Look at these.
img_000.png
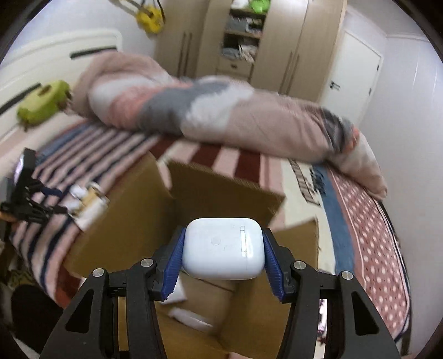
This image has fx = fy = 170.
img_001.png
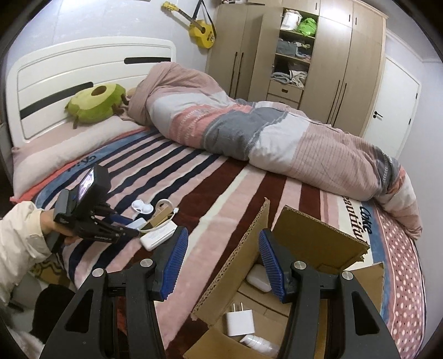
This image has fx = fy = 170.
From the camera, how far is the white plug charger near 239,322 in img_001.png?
~0.200 metres
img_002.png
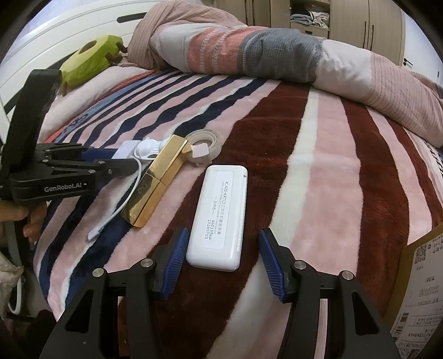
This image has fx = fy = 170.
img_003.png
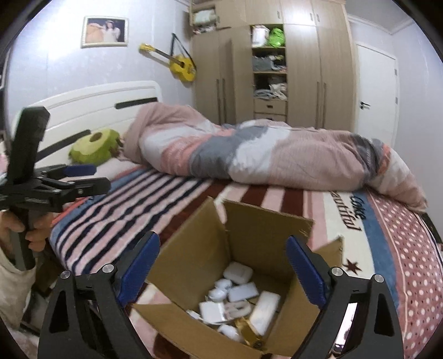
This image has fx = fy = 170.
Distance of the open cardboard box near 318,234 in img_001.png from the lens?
~0.181 metres
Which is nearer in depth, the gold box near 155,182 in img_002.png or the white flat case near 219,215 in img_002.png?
the white flat case
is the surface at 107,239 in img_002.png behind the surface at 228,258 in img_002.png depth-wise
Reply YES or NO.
YES
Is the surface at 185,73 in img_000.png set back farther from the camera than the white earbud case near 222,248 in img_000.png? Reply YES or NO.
YES
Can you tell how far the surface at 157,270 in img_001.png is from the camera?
~0.073 metres
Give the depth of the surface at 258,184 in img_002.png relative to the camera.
~0.142 metres
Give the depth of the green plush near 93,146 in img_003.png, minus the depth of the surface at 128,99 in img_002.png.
0.376 metres
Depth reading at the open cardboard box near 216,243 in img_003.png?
~0.269 metres
